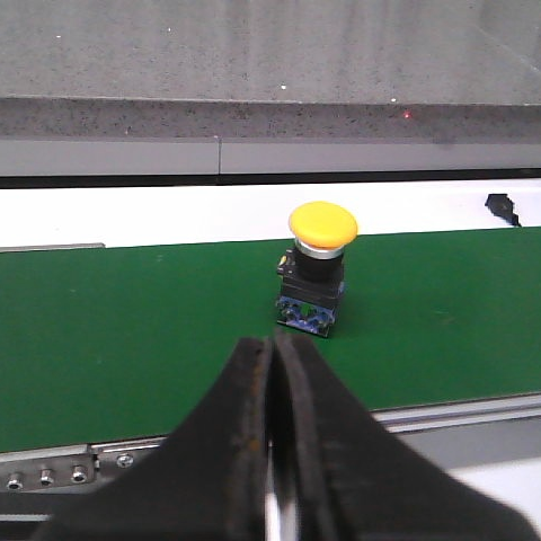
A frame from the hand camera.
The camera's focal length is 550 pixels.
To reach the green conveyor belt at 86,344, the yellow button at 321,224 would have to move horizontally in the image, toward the left.
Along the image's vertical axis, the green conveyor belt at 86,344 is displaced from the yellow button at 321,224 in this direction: down.
